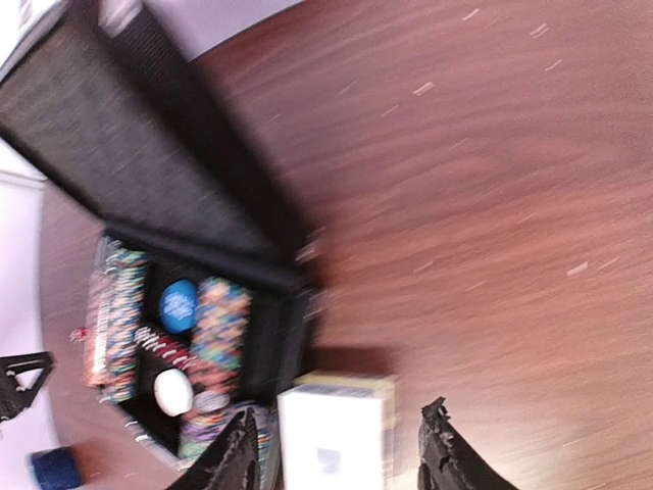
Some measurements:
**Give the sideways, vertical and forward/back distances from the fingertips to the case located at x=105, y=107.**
Left 10.8 cm, up 9.3 cm, forward 8.1 cm

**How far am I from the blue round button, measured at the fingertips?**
26.6 cm

